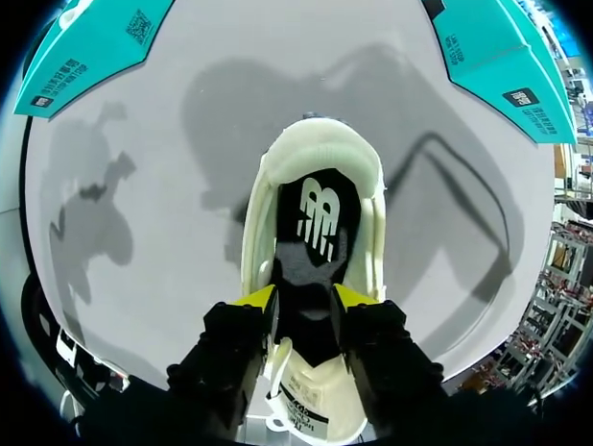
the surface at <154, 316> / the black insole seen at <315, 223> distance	26 cm
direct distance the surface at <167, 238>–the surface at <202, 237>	5 cm
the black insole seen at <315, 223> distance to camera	15 cm
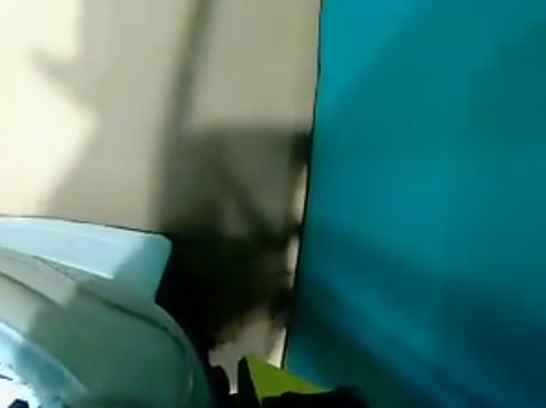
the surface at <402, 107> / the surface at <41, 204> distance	13 cm
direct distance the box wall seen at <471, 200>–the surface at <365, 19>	8 cm
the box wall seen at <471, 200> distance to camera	7 cm
